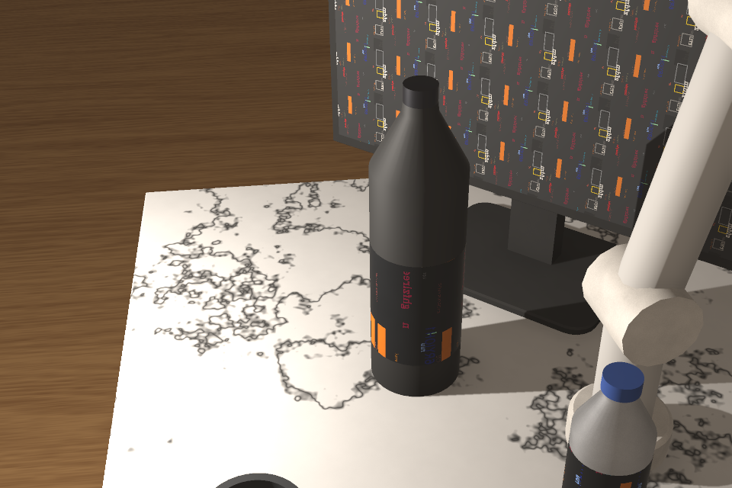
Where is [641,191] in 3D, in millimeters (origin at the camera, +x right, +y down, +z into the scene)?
(275, -52, 1009)

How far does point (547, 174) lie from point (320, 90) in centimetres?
186.4

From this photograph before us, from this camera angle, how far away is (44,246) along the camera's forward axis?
224.9 centimetres

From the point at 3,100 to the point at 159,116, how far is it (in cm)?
46.9

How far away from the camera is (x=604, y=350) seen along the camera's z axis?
0.85 m

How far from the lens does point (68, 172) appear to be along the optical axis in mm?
2510

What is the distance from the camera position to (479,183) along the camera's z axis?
112.2cm

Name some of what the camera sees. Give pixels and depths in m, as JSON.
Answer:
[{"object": "monitor", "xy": [531, 124], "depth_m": 1.044}]

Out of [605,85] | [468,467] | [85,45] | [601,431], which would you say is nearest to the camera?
[601,431]

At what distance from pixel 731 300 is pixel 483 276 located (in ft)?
0.88

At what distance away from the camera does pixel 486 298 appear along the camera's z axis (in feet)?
3.57

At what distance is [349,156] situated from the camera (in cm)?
255.7

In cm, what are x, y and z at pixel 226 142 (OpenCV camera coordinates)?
(-36.0, -26.2, 262.3)

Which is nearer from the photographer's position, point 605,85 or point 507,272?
point 605,85

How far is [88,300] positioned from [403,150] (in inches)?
54.98

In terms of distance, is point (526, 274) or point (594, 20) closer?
point (594, 20)

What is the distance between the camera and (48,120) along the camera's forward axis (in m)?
2.73

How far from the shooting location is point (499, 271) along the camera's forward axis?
1125 millimetres
